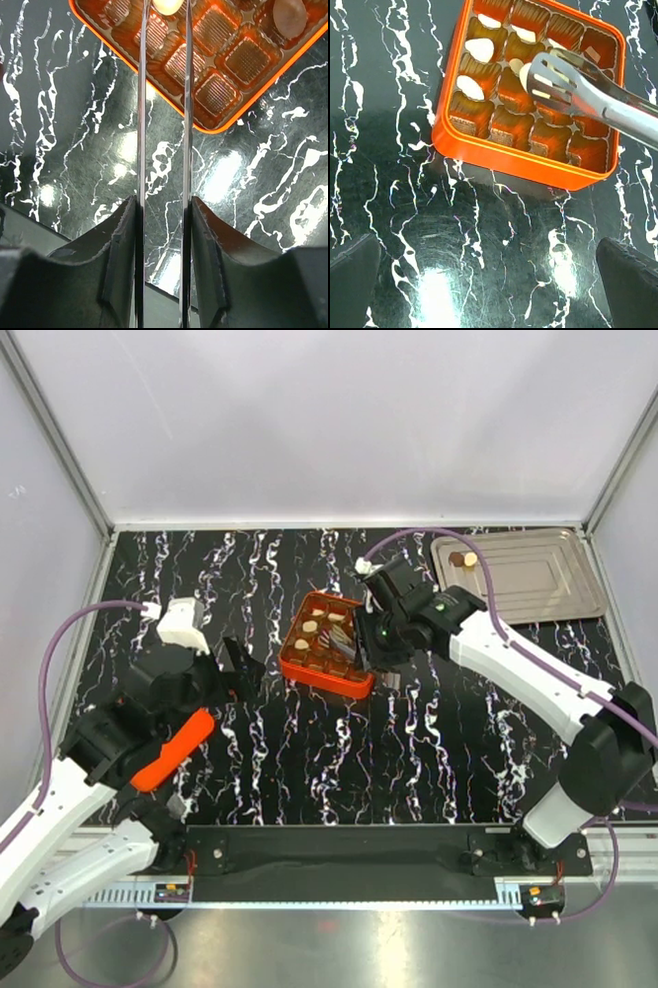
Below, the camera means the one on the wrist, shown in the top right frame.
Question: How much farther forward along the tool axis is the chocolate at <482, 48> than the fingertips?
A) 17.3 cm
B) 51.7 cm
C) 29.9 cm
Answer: C

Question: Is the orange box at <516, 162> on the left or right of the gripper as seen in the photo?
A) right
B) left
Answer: A

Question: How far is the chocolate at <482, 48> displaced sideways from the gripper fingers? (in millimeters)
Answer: 11 mm to the left

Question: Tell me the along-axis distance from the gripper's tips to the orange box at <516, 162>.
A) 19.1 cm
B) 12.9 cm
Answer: A

